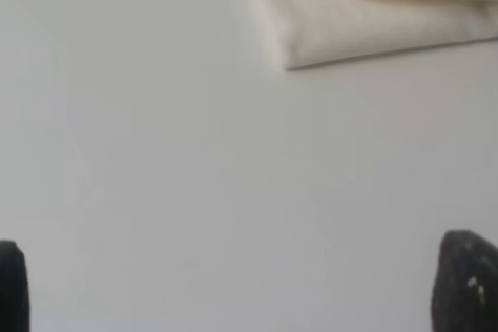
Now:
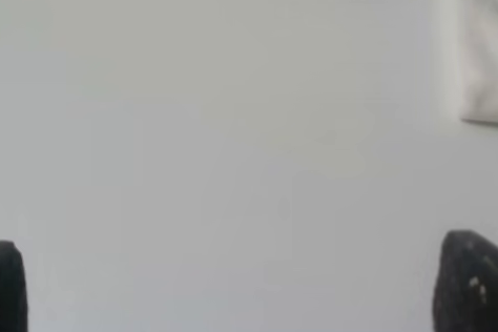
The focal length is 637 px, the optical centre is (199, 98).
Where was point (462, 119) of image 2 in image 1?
[285, 69]
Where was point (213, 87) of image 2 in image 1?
[44, 107]
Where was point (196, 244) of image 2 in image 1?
[66, 270]
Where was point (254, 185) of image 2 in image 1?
[110, 192]
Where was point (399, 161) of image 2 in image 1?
[239, 125]
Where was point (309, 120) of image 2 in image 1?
[147, 112]
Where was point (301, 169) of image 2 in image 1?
[151, 162]
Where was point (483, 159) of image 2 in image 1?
[311, 100]
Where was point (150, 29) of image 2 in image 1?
out of view
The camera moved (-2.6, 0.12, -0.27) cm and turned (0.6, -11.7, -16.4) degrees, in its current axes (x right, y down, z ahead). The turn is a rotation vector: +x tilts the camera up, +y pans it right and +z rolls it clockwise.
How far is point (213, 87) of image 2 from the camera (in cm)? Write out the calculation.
Same point in image 1: (44, 107)
Lens distortion: small
Corrected for the turn = (44, 107) rotated by (-0.6, 11.7, 16.4) degrees = (178, 89)
Parallax in x = 178 - 213 = -35 px
Pixels from centre = 178 - 199 = -21 px
Depth = (focal length * move right - pixels from centre * move ahead) / parallax = (637 * (-2.6) - (-21) * (-0.27)) / (-35) = (-1656.2 - 5.67) / (-35) = -1661.87 / (-35) = 47.5 cm
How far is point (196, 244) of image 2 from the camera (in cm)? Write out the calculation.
Same point in image 1: (66, 270)
Lens distortion: small
Corrected for the turn = (66, 270) rotated by (-0.6, 11.7, 16.4) degrees = (153, 247)
Parallax in x = 153 - 196 = -43 px
Pixels from centre = 153 - 199 = -46 px
Depth = (focal length * move right - pixels from centre * move ahead) / parallax = (637 * (-2.6) - (-46) * (-0.27)) / (-43) = (-1656.2 - 12.42) / (-43) = -1668.62 / (-43) = 38.8 cm
